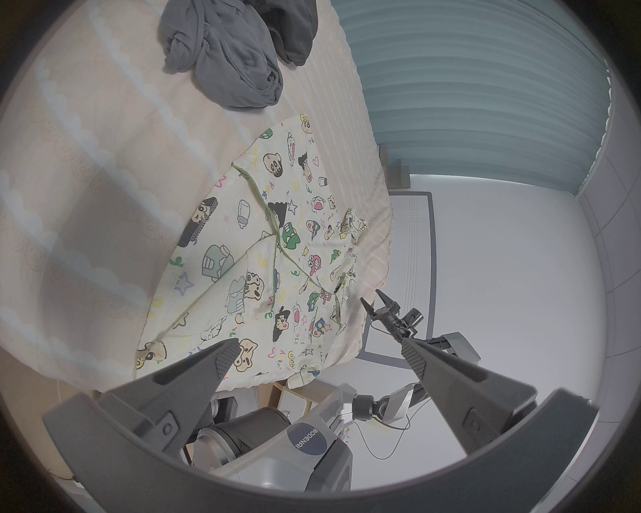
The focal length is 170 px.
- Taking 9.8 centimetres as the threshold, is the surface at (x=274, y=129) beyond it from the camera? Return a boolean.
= True
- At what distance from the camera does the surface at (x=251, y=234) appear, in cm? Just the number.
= 22.9
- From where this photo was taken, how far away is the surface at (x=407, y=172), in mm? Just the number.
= 1560
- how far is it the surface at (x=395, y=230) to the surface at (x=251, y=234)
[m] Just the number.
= 1.344
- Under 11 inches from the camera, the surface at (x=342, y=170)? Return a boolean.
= False
